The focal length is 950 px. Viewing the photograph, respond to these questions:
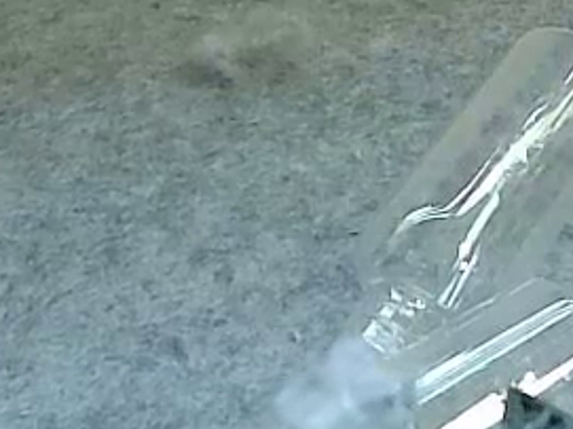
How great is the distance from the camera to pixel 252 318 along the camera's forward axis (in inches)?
10.36

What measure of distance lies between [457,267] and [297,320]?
54 mm

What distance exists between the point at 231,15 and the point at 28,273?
13.7cm

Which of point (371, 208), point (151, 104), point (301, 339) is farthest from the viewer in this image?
point (151, 104)

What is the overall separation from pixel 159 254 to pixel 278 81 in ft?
0.283

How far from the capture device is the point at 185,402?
0.246 m

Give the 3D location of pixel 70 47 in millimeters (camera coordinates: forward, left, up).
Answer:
(381, 79, 62)

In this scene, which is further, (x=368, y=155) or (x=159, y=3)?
(x=159, y=3)

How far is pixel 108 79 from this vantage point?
0.361 metres

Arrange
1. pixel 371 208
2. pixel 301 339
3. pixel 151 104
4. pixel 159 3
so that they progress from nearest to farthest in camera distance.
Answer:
pixel 301 339 → pixel 371 208 → pixel 151 104 → pixel 159 3

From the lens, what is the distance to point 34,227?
308mm

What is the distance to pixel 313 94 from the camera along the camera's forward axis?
0.334 metres

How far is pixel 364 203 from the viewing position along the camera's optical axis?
0.289 m

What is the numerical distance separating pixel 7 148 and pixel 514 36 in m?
0.178

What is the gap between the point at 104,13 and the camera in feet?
1.295

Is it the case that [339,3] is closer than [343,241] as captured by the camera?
No

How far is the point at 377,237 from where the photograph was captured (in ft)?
0.909

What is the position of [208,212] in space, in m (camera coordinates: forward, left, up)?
(0.299, 0.023, 0.001)

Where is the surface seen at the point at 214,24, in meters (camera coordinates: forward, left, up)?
(0.377, 0.026, 0.072)

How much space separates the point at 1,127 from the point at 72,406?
131mm

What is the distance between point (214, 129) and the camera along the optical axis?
32.8cm

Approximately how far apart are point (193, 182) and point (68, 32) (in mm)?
111

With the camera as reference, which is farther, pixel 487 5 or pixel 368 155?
pixel 487 5
